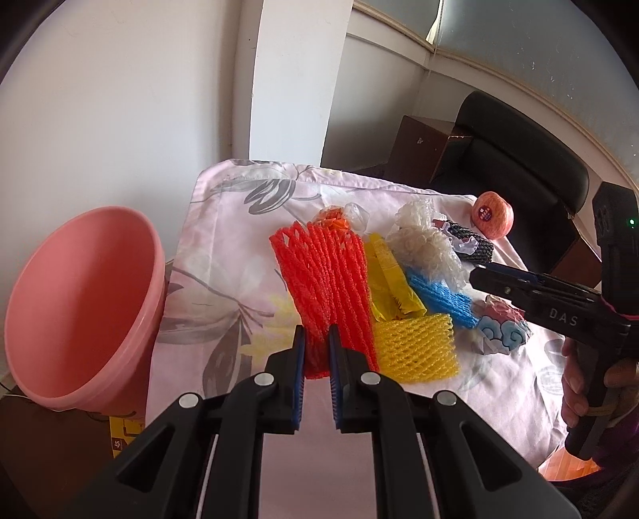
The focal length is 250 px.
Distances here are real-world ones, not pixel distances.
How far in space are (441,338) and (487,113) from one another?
1257 mm

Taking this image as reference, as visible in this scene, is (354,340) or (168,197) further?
(168,197)

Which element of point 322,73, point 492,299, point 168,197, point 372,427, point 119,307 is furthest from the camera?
point 168,197

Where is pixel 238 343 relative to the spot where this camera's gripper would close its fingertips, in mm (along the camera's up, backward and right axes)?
(-21, -45, -61)

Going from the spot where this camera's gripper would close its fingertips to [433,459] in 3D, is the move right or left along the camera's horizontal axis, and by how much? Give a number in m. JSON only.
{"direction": "right", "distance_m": 0.035}

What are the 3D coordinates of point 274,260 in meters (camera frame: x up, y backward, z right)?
(0.010, -0.239, -0.042)

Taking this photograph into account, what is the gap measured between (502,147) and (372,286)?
1160 mm

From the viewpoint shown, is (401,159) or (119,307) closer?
(119,307)

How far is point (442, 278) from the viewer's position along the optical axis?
0.21 meters

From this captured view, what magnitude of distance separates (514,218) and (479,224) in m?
0.75

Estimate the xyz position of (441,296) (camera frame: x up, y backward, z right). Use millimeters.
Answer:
(-24, -206, 114)

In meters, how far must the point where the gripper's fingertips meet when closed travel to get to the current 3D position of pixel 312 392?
0.06

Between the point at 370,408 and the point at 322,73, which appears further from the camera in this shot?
the point at 322,73

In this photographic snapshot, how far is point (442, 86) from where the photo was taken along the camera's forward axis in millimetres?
1032

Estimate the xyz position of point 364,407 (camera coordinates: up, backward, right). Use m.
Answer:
(-0.043, -0.067, 0.014)

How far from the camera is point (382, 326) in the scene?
18.8 cm

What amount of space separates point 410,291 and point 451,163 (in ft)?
2.92

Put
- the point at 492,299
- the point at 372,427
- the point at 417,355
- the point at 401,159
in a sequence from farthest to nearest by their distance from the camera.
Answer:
the point at 401,159, the point at 492,299, the point at 417,355, the point at 372,427

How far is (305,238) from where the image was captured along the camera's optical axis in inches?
5.39

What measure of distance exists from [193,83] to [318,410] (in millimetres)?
663

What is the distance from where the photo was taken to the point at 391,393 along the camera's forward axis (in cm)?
6.8

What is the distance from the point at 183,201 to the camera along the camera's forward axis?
2.023ft

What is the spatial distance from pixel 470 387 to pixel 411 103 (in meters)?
1.65

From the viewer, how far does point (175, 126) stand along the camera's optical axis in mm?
451

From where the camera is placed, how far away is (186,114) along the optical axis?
449 millimetres

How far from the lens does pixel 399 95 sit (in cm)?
110.1

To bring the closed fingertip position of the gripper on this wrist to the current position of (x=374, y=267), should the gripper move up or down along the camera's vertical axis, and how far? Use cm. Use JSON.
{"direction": "up", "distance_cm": 3.7}
